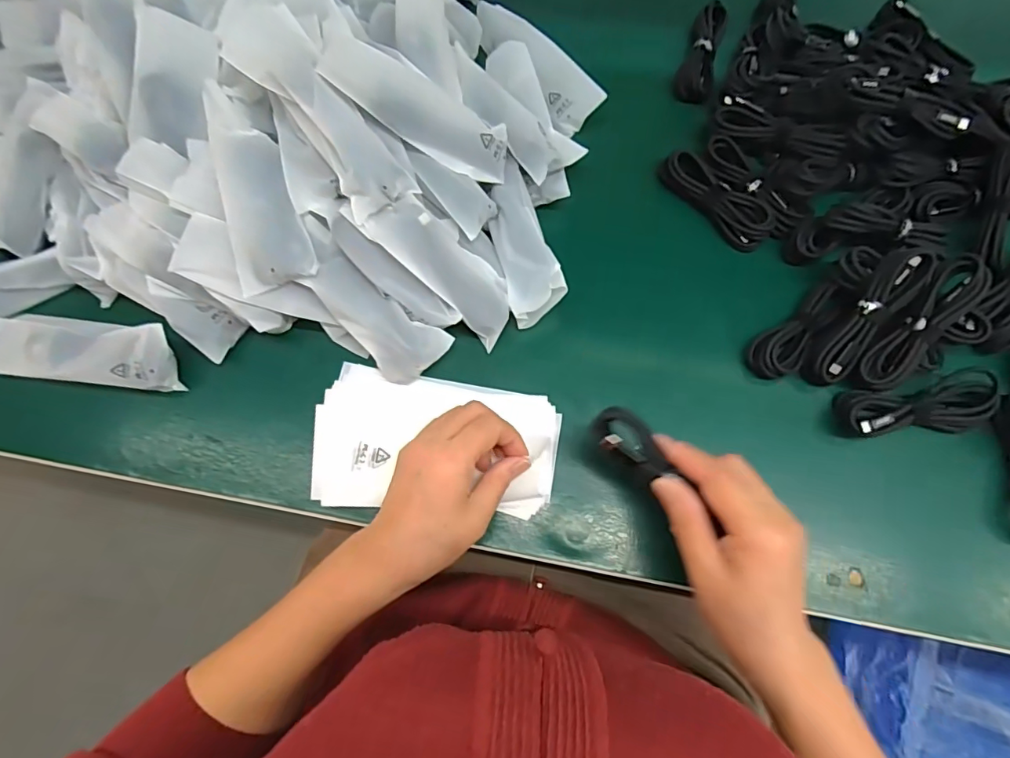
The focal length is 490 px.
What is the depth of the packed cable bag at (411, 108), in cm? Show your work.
Endpoints: (323, 49), (504, 165)
Real span ≈ 16.0 cm
Apparent span = sqrt((504 - 323)^2 + (165 - 49)^2) = 215 px
Distance = focal length * real span / apparent span = 490 * 16.0 / 215 = 36.5 cm
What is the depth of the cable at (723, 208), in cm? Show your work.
Endpoints: (672, 153), (767, 238)
Real span ≈ 11.1 cm
Apparent span = sqrt((767 - 672)^2 + (238 - 153)^2) = 127 px
Distance = focal length * real span / apparent span = 490 * 11.1 / 127 = 42.8 cm
